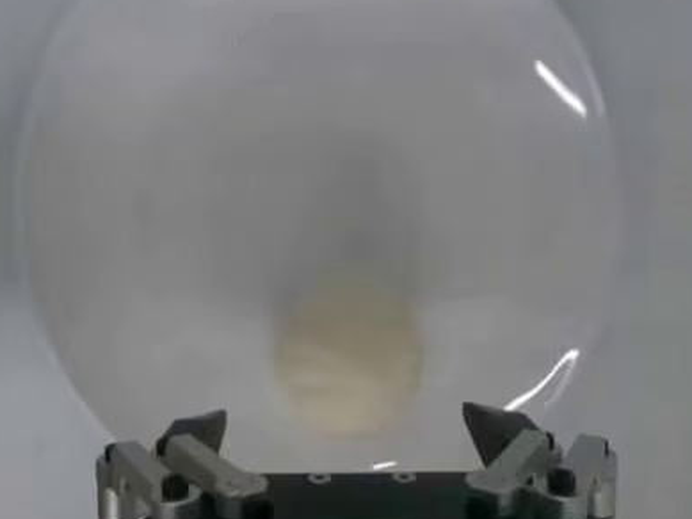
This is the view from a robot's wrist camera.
Q: Looking at this photo, what's the depth of the surface at column 209, row 87?
A: Around 28.7 centimetres
Q: Looking at this photo, what's the depth of the surface at column 655, row 155?
A: Around 36.9 centimetres
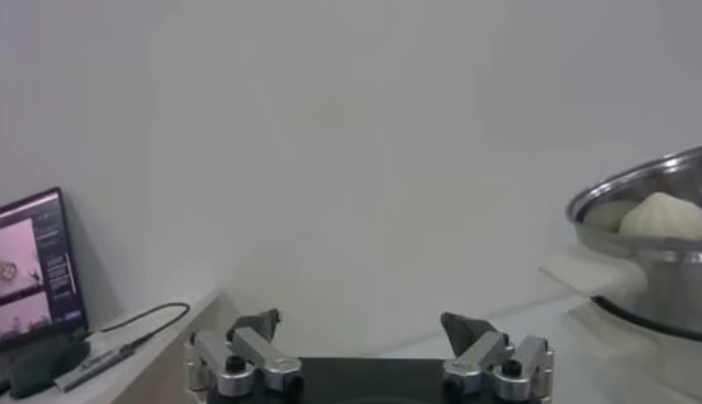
Q: Looking at this photo, what's the depth of the surface at column 330, row 356?
A: Around 72.0 centimetres
Q: Looking at this photo, what's the depth of the surface at column 117, row 342?
A: Around 52.3 centimetres
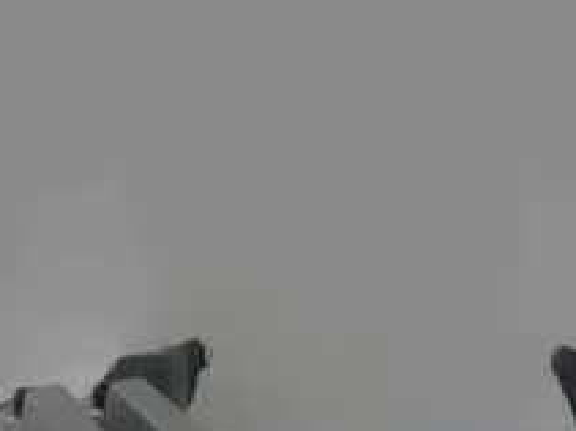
Q: Looking at this photo, what's the depth of the surface at column 189, row 64?
A: Around 70.8 centimetres
Q: Looking at this photo, what's the depth of the surface at column 563, row 69?
A: Around 65.5 centimetres
